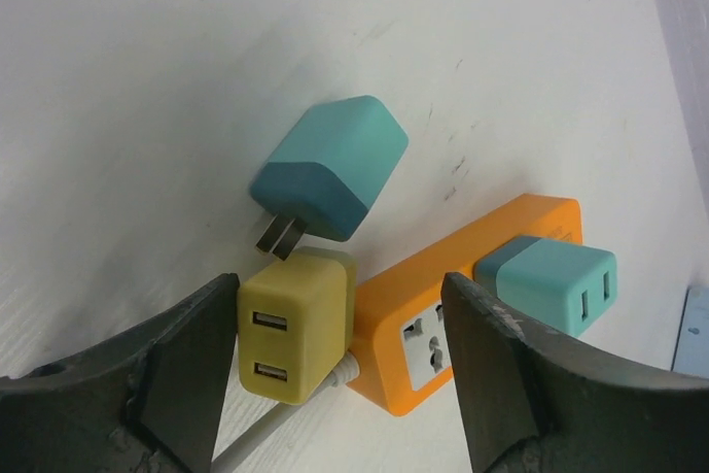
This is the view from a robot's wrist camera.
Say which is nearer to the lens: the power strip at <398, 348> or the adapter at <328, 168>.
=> the adapter
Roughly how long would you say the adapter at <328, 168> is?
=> 62 millimetres
